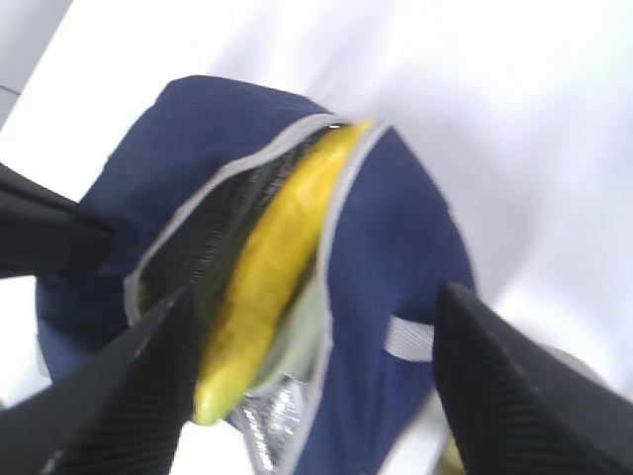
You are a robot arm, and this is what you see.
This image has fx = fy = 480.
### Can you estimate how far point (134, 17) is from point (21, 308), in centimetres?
35.9cm

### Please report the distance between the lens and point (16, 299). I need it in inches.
22.5in

